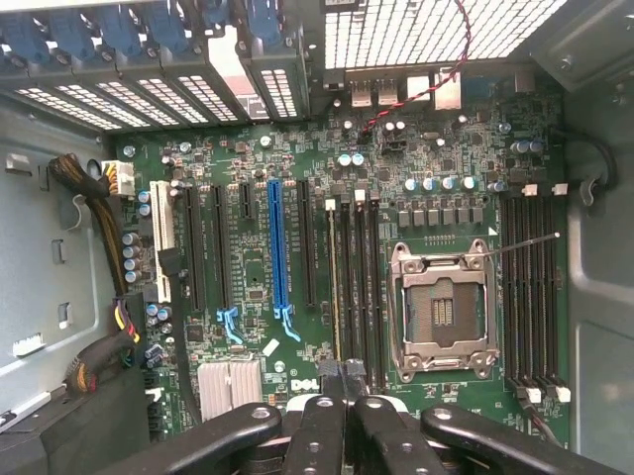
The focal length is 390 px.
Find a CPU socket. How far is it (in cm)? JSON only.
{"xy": [441, 299], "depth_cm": 28.2}
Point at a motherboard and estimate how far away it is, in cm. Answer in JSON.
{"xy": [331, 239], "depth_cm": 28.0}
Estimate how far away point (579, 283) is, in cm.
27.4
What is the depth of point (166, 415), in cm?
29.5
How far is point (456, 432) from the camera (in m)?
0.092
